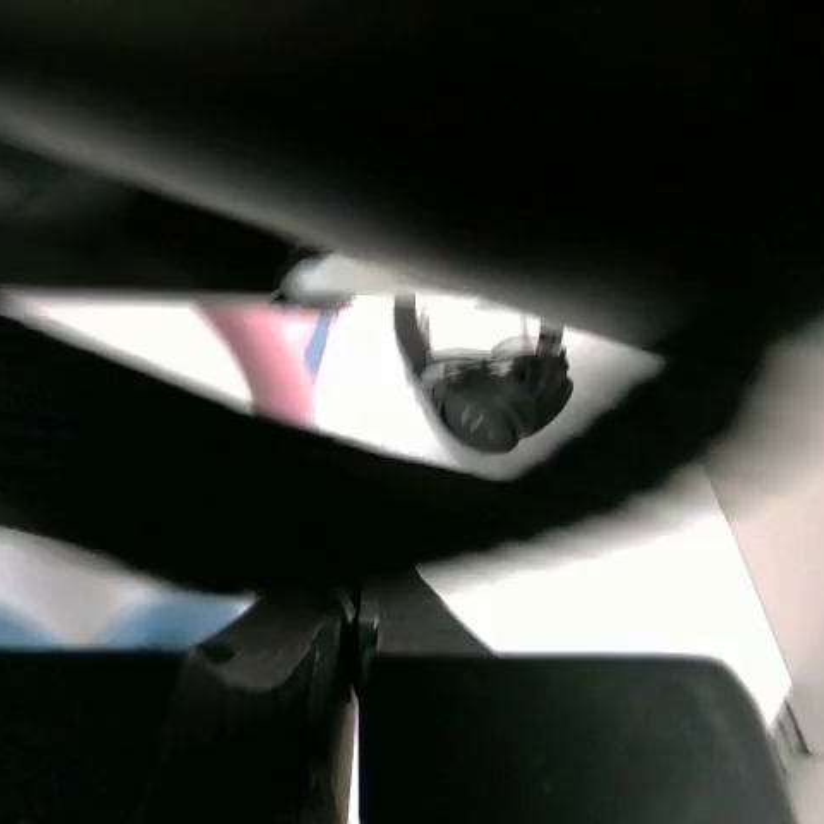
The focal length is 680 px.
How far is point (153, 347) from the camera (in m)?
0.385
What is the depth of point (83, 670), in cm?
3.2
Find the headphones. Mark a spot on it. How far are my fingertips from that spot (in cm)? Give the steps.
Where the fingertips would meet: pixel (369, 493), depth ≈ 14.9 cm
Headphones: pixel (496, 399), depth ≈ 49.2 cm
Forward = object depth - fingertip depth = 49.2 - 14.9 = 34.3 cm
Right of the fingertips ≈ 7.9 cm
Down from the fingertips ≈ -2.5 cm
Straight-line distance = √(forward² + right² + down²) = √(34.3² + 7.9² + (-2.5)²) = 35.3 cm
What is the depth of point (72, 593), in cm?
34.1
